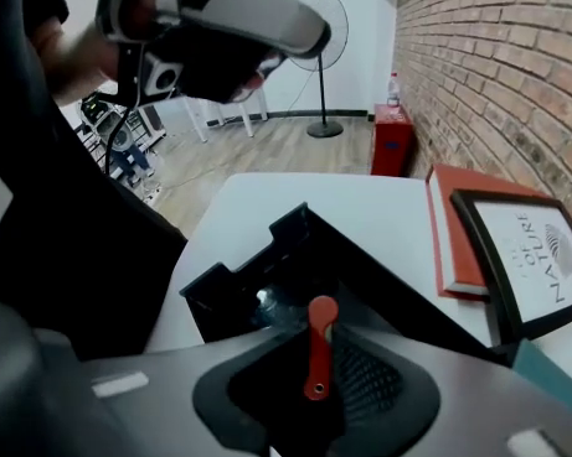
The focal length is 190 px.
nearer the camera? the point at column 288, row 129 or the open black box at column 274, row 268

The open black box at column 274, row 268

How far back from the lens is the point at column 256, row 228? Measure in meters.

0.23 m

Order the point at column 428, row 192 and the point at column 160, row 188 by distance to the camera: which is closest?

The point at column 428, row 192

Between the point at column 282, row 134 and the point at column 390, row 93, which is at greater depth?

The point at column 282, row 134

Estimate the distance from the camera to the point at column 166, row 206. Measure in meters.

1.73 m

Using depth, how far is the point at column 282, row 134 from the open black box at column 274, row 268? Measure in meters.

2.25 m

